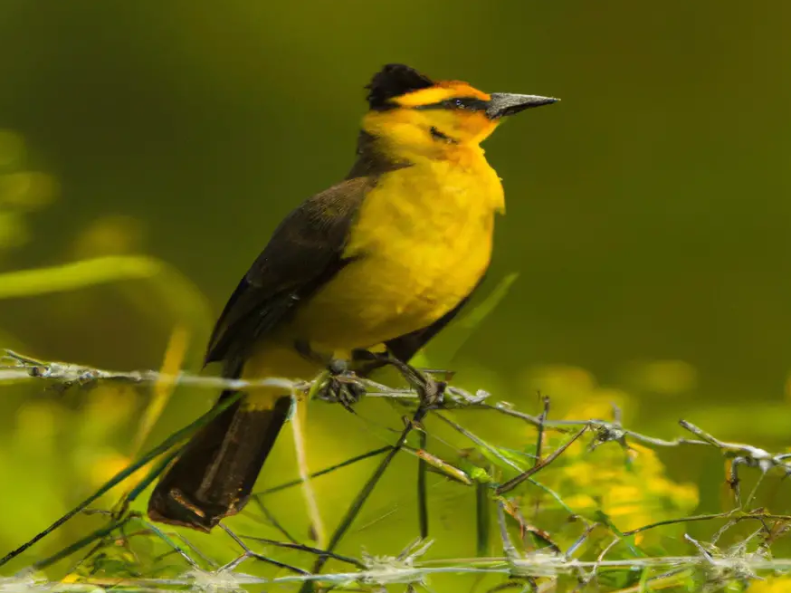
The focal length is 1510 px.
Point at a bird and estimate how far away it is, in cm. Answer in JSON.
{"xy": [349, 276], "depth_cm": 43.9}
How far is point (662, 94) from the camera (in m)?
0.593
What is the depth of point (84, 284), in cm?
49.8
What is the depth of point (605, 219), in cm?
57.5
